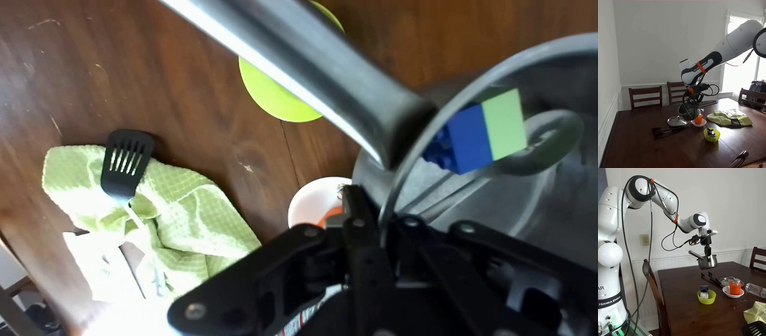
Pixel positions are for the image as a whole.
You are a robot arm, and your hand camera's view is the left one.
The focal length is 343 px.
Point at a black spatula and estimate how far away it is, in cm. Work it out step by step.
Location: (126, 163)
Edges: (112, 198), (135, 130)
Span in the image = √((135 − 112)² + (198 − 130)²) = 72 px
Physical span ≈ 10.7 cm
Depth = focal length × physical span / span in the image = 343 × 10.7 / 72 = 51.0 cm
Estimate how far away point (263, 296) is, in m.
0.096
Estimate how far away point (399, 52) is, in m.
0.349
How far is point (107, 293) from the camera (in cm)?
72.6
